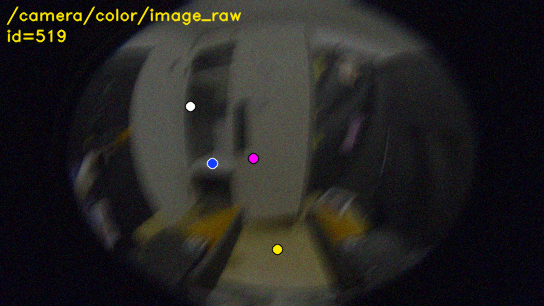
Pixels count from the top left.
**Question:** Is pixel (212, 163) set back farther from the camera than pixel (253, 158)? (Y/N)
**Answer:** Y

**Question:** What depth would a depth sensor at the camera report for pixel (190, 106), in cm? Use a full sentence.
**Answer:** Pixel (190, 106) is at a depth of 47.3 centimetres.

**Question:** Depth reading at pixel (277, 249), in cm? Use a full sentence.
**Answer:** Pixel (277, 249) is at a depth of 46.4 centimetres.

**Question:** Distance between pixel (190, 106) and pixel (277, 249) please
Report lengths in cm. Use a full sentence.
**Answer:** Taking depth into account, pixel (190, 106) and pixel (277, 249) are 80.3 centimetres apart.

